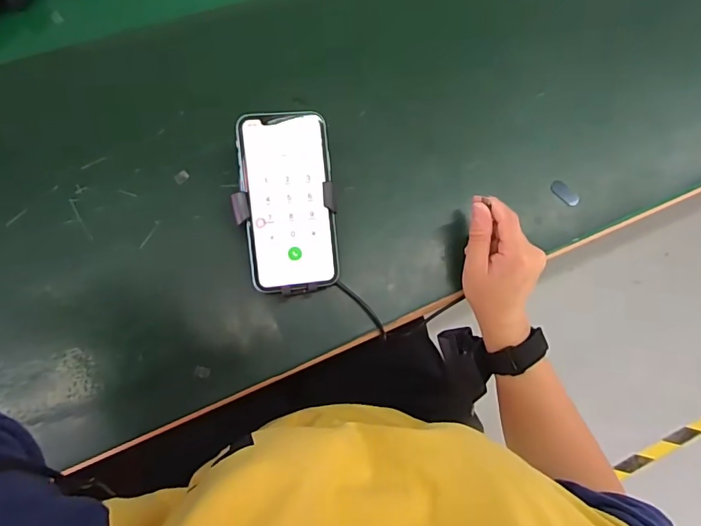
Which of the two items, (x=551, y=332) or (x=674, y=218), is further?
(x=551, y=332)

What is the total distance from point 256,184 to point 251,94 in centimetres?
11.5

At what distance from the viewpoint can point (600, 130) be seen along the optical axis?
50.3 centimetres

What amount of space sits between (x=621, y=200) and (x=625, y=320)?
39.52 inches

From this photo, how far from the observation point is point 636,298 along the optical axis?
130.5cm

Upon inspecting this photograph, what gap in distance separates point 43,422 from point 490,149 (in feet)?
1.512

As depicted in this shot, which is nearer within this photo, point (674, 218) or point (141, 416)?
point (141, 416)

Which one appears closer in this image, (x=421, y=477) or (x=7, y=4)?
(x=421, y=477)

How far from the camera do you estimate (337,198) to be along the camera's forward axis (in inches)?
17.77

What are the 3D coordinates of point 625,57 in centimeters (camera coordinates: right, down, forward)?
(29.9, -22.4, 51.1)

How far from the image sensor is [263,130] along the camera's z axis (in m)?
0.391

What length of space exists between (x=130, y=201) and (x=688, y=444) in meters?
1.356

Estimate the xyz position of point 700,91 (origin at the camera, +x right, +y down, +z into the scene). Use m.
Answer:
(0.388, -0.190, 0.520)

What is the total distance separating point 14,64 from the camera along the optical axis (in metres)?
0.426

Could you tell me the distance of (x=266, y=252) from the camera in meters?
0.399

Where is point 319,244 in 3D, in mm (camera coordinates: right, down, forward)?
(-27, -16, 409)

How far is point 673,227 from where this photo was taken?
1258 millimetres

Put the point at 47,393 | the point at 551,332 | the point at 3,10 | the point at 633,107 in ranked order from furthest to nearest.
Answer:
the point at 551,332 → the point at 633,107 → the point at 3,10 → the point at 47,393

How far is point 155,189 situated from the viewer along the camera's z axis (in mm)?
423

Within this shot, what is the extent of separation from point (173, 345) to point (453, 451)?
0.253 meters

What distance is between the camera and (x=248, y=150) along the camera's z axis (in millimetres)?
393

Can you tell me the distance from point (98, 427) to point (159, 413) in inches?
1.87

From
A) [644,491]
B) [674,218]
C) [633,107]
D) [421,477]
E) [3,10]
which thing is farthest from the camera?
[674,218]
